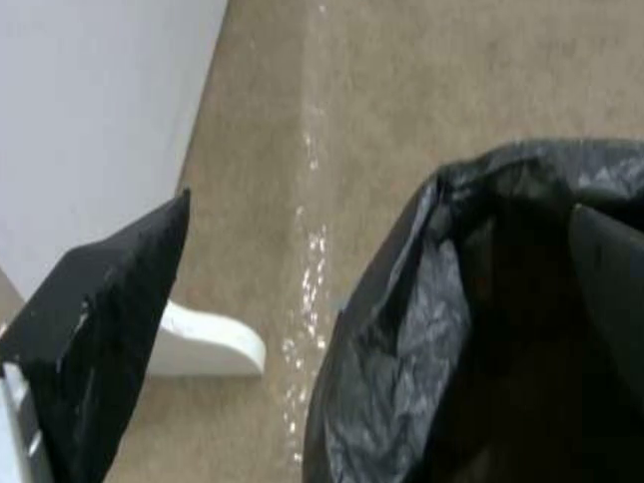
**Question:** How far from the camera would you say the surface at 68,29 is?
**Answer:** I'd say 418 mm.

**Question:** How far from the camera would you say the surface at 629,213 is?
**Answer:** I'd say 224 mm.

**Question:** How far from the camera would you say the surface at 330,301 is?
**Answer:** I'd say 562 mm.

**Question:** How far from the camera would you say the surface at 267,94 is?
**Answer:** I'd say 756 mm.

